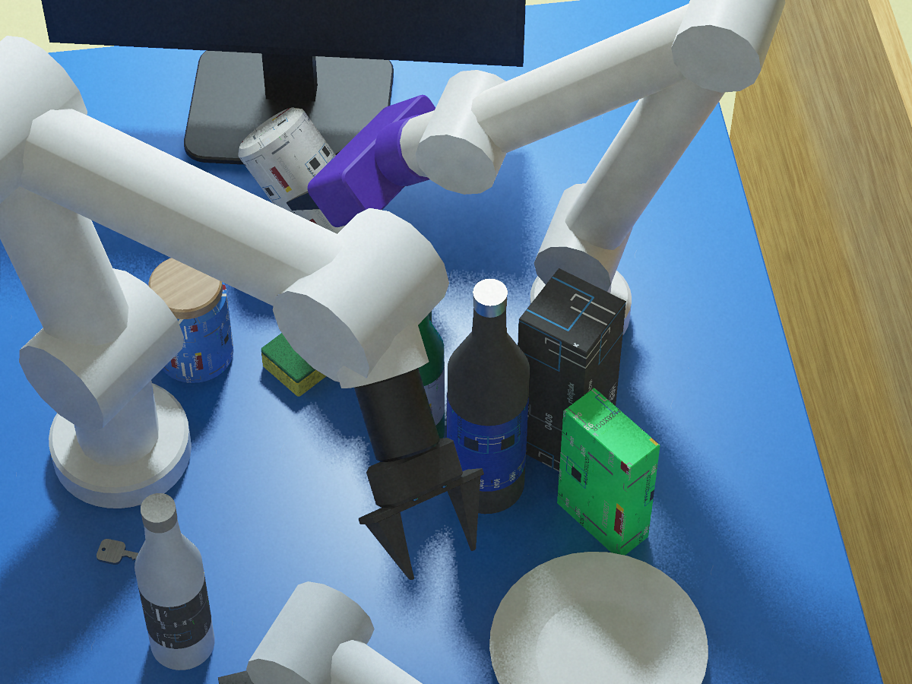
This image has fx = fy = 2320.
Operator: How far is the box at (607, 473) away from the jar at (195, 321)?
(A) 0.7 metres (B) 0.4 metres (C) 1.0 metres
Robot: (B)
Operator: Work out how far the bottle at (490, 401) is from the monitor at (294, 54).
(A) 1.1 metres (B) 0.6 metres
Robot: (B)
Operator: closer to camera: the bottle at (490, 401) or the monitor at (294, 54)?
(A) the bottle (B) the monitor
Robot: (A)
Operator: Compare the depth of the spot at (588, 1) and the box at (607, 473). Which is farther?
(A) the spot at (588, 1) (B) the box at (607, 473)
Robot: (A)
